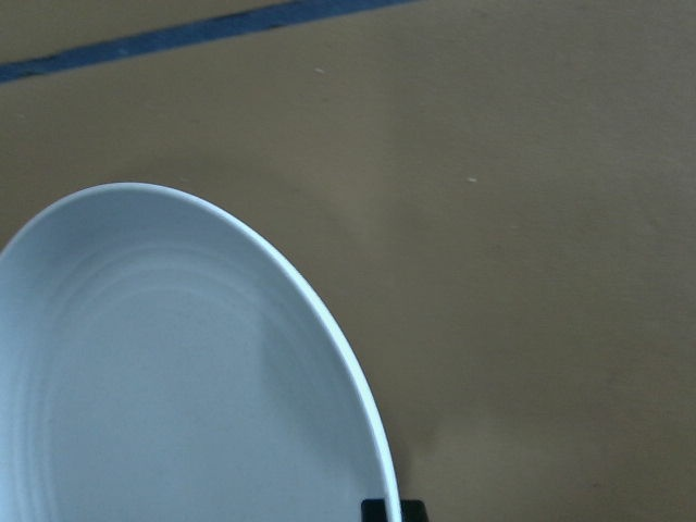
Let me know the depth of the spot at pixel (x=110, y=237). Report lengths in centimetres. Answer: 20.5 centimetres.
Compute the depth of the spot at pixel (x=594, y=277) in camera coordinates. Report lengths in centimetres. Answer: 17.8 centimetres.
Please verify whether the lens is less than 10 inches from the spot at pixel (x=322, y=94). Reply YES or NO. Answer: YES.
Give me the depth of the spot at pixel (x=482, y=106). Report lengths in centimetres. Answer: 18.7 centimetres.
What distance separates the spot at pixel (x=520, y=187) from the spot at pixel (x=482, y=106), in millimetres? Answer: 34 millimetres.
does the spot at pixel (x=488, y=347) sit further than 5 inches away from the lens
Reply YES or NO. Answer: YES.
